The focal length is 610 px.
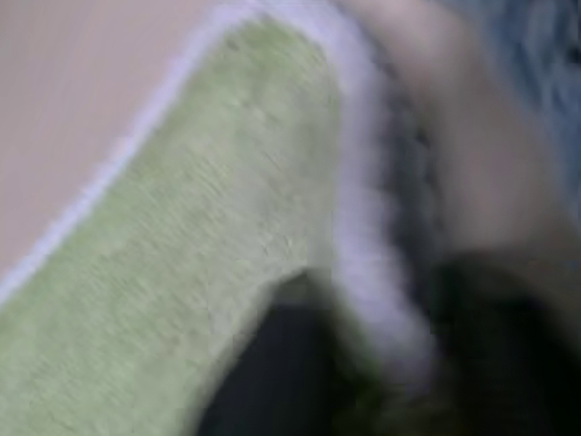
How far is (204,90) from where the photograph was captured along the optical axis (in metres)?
0.138

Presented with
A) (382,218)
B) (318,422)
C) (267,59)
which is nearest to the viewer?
(318,422)

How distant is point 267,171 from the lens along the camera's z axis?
0.121 m

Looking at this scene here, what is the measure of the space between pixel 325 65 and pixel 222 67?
1.15 inches

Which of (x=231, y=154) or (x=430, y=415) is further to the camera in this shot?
(x=231, y=154)

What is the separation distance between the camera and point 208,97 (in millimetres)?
137

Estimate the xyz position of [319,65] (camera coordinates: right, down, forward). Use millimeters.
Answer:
(6, -29, 117)

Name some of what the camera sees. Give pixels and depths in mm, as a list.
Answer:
- white edging (381,307): 76 mm

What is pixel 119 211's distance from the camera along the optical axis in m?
0.153

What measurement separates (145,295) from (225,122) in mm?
43

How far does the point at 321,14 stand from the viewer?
117 mm

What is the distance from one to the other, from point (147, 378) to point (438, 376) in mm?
77

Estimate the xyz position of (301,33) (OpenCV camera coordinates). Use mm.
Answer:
(2, -37, 121)

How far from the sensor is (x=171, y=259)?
135 mm

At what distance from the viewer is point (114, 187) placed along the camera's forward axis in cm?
15.7

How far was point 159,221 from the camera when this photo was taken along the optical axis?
14.1 centimetres

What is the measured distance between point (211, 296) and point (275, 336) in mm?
54

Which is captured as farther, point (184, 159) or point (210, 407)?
point (184, 159)
